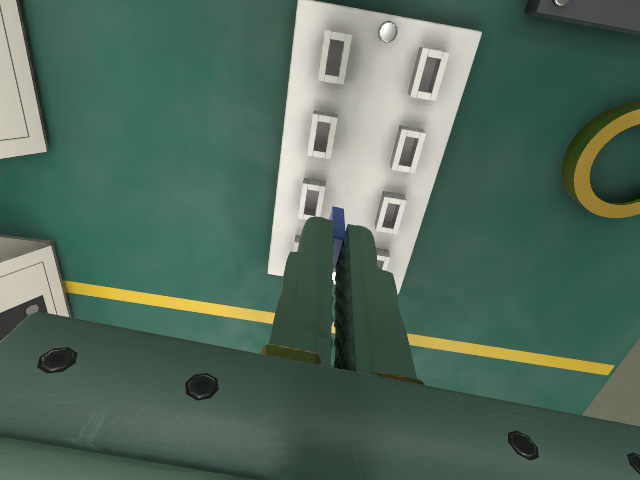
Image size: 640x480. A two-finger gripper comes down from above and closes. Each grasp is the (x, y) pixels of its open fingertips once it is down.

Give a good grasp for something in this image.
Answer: [[297, 50], [371, 64]]

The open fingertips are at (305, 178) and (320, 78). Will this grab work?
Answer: No

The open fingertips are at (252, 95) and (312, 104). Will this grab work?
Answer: No

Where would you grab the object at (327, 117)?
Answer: [[288, 127], [356, 139]]

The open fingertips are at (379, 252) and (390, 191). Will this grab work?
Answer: No

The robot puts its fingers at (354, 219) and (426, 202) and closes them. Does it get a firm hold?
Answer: Yes

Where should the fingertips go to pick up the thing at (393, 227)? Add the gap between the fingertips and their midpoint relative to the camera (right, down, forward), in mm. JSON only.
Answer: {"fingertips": [[358, 202], [420, 217]], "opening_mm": 36, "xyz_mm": [39, -17, 217]}

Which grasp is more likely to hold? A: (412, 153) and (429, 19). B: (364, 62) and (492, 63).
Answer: B

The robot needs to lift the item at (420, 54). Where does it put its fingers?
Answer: [[389, 68], [464, 78]]

